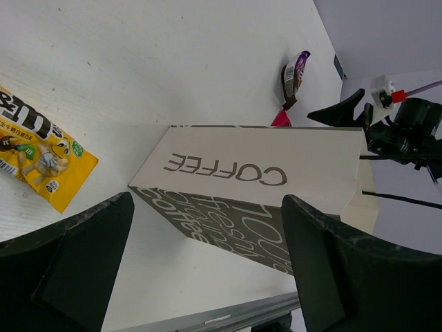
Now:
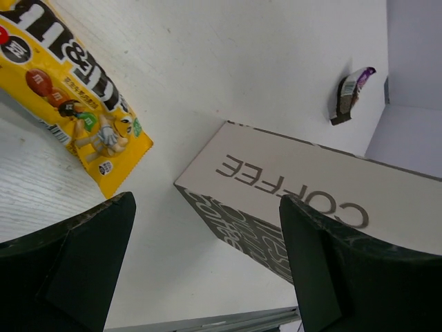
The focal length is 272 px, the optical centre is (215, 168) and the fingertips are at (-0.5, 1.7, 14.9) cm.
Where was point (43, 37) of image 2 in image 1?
out of view
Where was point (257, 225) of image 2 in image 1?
[197, 202]
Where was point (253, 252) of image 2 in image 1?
[215, 238]
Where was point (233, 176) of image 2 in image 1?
[178, 169]
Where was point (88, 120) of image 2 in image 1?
[29, 151]
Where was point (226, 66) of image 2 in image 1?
[154, 80]
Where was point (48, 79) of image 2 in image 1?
out of view
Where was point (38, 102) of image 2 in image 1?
out of view
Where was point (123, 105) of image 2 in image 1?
[56, 132]
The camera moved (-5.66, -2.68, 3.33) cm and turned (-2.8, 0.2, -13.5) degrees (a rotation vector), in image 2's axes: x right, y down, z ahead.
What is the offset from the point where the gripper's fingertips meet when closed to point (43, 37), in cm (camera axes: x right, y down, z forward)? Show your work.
In image 1: out of view, so can't triangulate
Depth ≈ 13.9 cm
Right of the camera ≈ -9.0 cm
Down from the camera ≈ -6.8 cm
From the fingertips = (right, down, depth) - fingertips = (-9.0, -6.8, 13.9) - (-0.5, 1.7, 14.9) = (-8.5, -8.5, -1.0) cm
Is that point where the fingertips would close? no
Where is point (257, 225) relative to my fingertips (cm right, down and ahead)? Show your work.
In image 1: (197, 202)
Lens distortion: small
Corrected for the turn = (197, 202) rotated by (2.8, -0.2, 13.5) degrees = (190, 183)
Shift in x = 190 - 257 = -67 px
Pixels from centre = 190 - 215 = -25 px
Depth = (focal length · move right - pixels from centre · move ahead) / shift = (272 · (-5.66) - (-25) · 3.33) / (-67) = (-1539.52 - (-83.25)) / (-67) = -1456.27 / (-67) = 21.7 cm
Right of the camera = (x - centre x) · depth / focal length = (257 - 215) · 21.7 / 272 = 3.4 cm
Down from the camera = (y - centre y) · depth / focal length = (225 - 168) · 21.7 / 272 = 4.5 cm
From the fingertips = (right, down, depth) - fingertips = (3.4, 4.5, 21.7) - (-0.5, 1.7, 14.9) = (3.9, 2.8, 6.8) cm
Is that point where the fingertips would close? no
